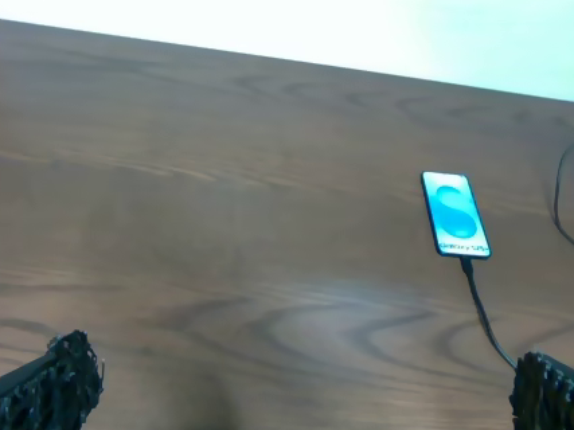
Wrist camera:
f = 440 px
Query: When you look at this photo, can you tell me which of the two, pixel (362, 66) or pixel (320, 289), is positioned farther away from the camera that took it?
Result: Pixel (362, 66).
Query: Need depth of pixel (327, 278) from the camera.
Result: About 52.6 centimetres from the camera.
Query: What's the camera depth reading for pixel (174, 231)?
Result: It's 54.7 centimetres away.
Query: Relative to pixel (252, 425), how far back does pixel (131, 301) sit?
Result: 6.9 centimetres, approximately.
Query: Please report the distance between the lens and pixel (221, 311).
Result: It's about 48.3 centimetres away.
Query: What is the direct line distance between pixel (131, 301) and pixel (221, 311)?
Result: Just about 9.7 centimetres.
